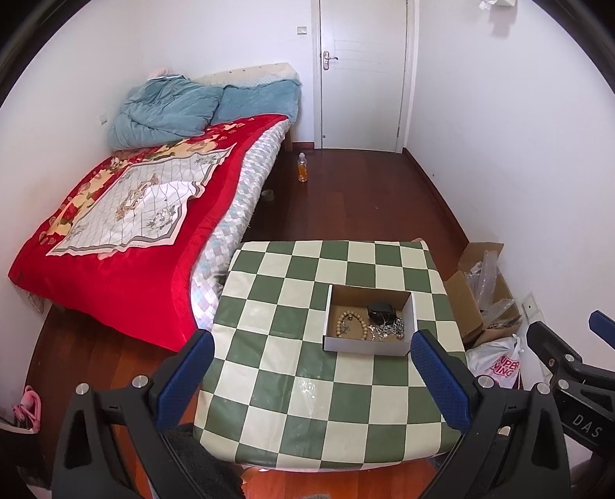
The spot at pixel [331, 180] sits 182.6 centimeters from the camera.
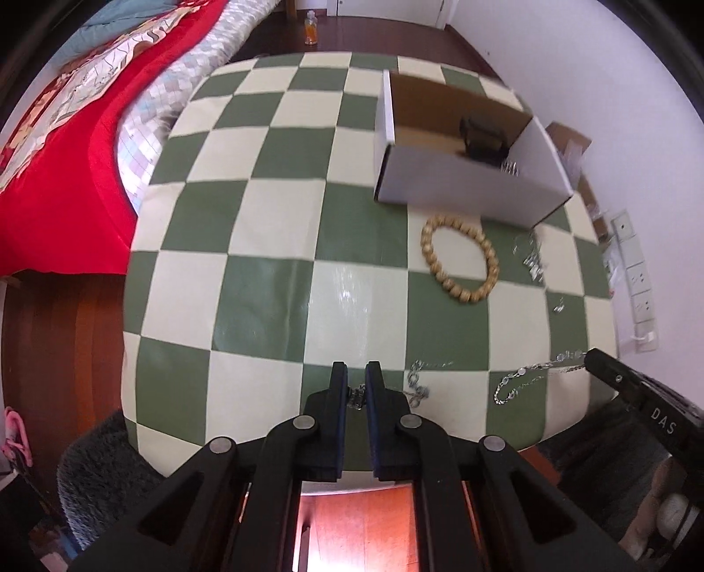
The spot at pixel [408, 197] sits 22.1 centimeters from the camera.
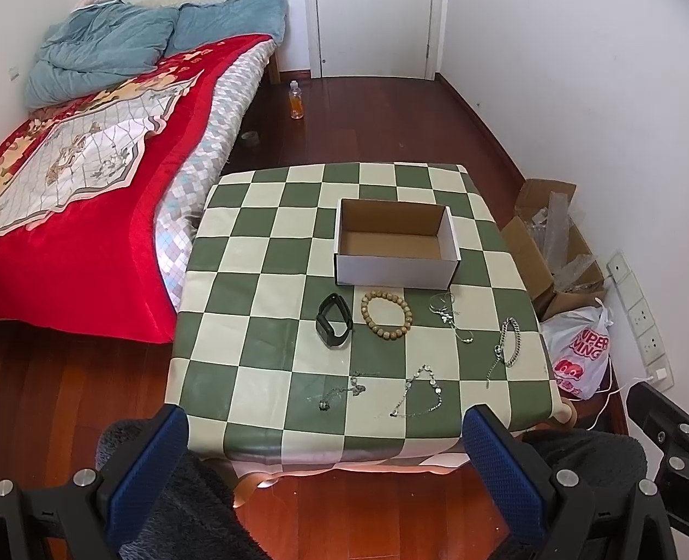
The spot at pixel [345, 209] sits 53.5 centimeters from the camera.
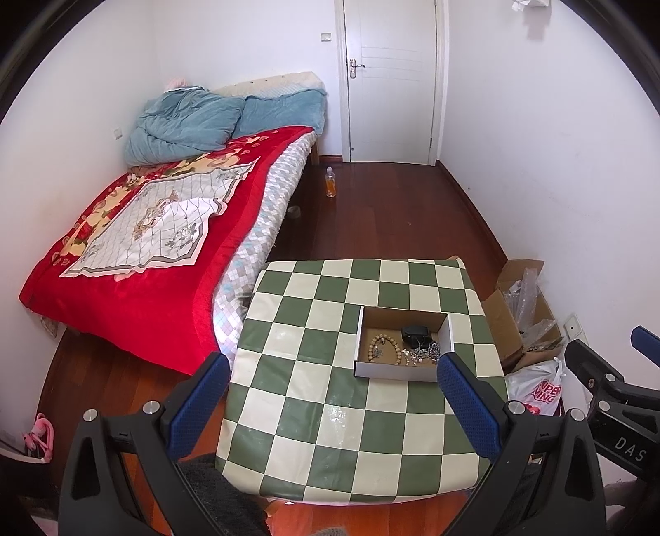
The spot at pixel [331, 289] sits 60.8 centimeters from the camera.
